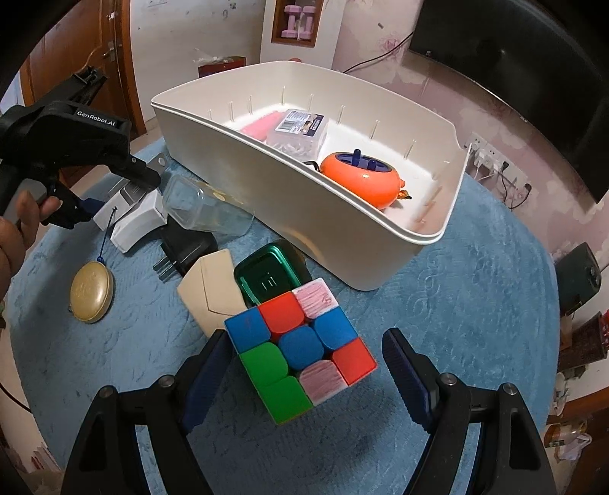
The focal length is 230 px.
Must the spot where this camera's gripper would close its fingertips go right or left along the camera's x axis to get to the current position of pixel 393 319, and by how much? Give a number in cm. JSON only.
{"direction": "right", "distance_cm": 6.9}

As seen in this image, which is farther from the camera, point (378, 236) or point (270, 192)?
point (270, 192)

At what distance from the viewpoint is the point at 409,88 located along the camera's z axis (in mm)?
746

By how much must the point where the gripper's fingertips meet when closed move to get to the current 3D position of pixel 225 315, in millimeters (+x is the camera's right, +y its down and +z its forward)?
(-48, -9, 0)

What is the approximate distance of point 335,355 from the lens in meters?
0.102

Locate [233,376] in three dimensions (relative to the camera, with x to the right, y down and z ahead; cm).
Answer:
(-4.8, 7.1, 13.8)

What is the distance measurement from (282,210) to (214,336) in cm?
10.0

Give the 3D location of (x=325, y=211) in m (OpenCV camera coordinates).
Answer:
(0.011, -0.033, 0.133)

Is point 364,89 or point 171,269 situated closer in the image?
point 171,269

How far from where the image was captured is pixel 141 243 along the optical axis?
17.7 centimetres

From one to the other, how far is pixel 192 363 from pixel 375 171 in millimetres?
190

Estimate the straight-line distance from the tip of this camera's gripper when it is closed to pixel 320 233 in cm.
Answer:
6.5

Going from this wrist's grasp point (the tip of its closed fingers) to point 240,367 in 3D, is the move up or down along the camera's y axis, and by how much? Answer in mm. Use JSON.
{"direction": "down", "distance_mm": 29}

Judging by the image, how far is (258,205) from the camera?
180mm

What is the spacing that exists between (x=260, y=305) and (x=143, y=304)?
0.379 ft

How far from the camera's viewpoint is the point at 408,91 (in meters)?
0.762

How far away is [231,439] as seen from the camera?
0.381ft

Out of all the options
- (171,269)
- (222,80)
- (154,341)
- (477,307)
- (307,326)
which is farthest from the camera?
(222,80)

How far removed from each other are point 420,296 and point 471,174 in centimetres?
102.9

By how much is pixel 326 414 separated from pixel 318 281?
0.092 metres

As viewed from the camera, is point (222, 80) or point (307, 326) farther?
point (222, 80)

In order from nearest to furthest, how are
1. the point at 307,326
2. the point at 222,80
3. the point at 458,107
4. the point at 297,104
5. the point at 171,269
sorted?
the point at 307,326
the point at 171,269
the point at 222,80
the point at 297,104
the point at 458,107

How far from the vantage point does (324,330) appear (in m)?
0.106

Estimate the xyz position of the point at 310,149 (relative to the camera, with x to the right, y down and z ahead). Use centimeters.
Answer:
(0.4, -12.8, 23.0)

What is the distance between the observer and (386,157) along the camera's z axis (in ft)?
0.948

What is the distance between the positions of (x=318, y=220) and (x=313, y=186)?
0.089 ft

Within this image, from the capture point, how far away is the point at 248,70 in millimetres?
241
